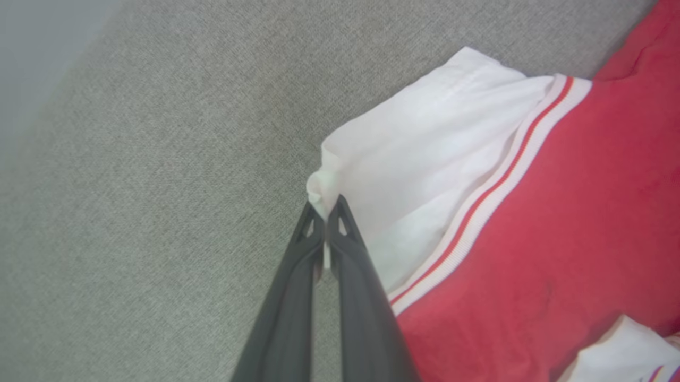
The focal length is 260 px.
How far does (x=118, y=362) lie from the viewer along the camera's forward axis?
0.157 metres

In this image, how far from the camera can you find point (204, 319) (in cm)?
15.3

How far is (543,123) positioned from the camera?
0.143 m

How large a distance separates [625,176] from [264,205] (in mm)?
209

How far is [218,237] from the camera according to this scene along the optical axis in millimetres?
150

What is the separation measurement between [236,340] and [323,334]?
0.053 metres

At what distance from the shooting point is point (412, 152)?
0.146 m

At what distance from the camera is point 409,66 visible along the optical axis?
0.142 m

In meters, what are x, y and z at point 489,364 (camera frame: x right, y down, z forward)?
(0.088, 0.107, 0.147)

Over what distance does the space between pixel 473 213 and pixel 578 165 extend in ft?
0.220

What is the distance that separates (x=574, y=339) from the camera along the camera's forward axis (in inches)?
5.76

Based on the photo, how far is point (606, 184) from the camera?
5.65 inches

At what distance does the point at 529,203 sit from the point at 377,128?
9.7cm

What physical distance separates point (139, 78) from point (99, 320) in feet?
0.506

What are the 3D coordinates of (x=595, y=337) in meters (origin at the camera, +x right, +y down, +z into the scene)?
(0.154, 0.093, 0.146)

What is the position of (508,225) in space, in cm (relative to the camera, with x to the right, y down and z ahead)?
(9.7, 2.5, 14.7)

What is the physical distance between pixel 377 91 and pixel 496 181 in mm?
84

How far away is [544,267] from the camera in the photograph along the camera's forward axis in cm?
14.8
